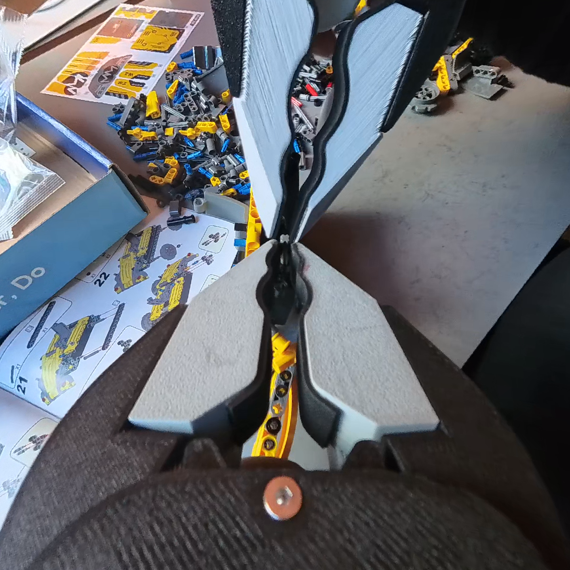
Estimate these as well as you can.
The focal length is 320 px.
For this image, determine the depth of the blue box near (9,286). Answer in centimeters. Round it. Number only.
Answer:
21
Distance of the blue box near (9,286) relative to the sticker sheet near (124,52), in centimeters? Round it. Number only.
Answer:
34
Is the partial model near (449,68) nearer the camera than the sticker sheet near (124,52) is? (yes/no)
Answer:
Yes
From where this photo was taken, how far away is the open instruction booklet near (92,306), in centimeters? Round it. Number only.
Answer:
24
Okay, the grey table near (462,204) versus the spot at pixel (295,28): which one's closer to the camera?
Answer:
spot at pixel (295,28)
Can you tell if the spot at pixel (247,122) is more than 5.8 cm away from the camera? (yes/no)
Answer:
Yes
